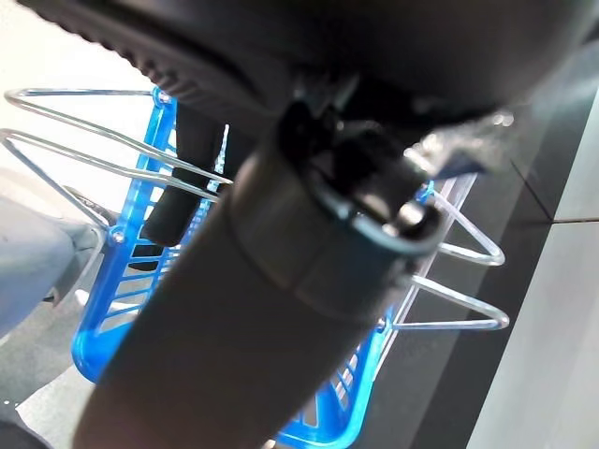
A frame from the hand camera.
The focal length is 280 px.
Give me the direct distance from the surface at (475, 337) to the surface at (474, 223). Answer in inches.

Just about 8.7 in.

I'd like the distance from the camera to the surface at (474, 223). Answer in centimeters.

Its depth is about 55.5 cm.

